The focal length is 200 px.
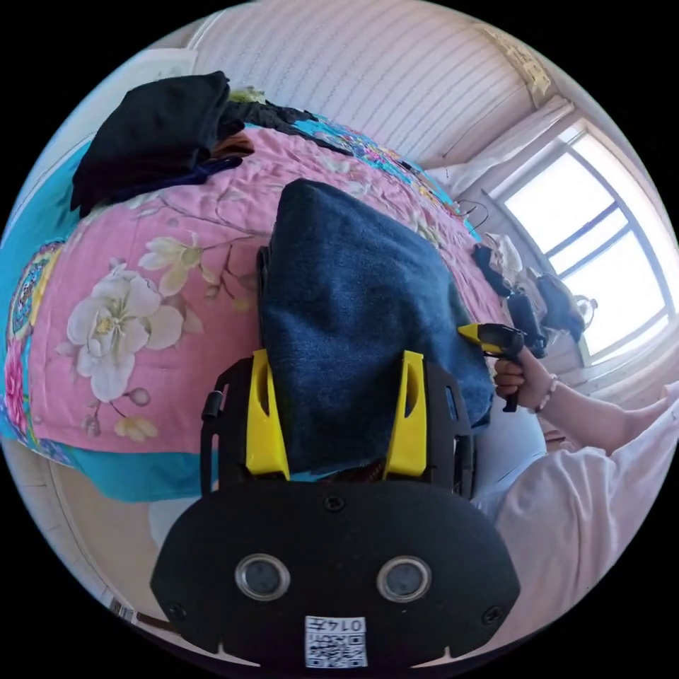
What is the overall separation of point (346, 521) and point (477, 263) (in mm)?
1202

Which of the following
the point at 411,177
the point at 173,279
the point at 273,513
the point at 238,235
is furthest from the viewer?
the point at 411,177

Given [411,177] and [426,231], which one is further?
[411,177]

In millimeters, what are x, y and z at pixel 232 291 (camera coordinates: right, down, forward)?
(-134, -69, 217)

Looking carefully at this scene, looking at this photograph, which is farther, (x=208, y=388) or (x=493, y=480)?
(x=493, y=480)

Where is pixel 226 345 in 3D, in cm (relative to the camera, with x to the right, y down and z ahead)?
(-12.6, -0.2, 19.7)

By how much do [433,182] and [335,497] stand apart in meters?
2.508

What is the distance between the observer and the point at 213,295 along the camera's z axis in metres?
0.202

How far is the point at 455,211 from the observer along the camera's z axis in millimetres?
1289

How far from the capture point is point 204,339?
0.608 feet

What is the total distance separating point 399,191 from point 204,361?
38.20 inches

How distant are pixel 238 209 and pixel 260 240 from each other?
0.085 metres

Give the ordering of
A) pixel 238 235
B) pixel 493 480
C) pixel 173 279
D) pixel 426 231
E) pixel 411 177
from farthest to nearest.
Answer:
1. pixel 411 177
2. pixel 426 231
3. pixel 493 480
4. pixel 238 235
5. pixel 173 279

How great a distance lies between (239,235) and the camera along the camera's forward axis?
239mm

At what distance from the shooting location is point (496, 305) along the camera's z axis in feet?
2.569

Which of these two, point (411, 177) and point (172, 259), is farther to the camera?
point (411, 177)

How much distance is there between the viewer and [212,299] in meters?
0.200

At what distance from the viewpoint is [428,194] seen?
1.100 metres

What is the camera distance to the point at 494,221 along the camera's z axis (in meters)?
1.765

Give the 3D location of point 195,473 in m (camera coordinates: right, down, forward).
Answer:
(-0.171, 0.147, 0.166)

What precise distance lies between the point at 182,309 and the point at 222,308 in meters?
0.048

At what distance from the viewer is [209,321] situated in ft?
0.632

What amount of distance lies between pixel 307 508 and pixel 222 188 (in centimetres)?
46.2
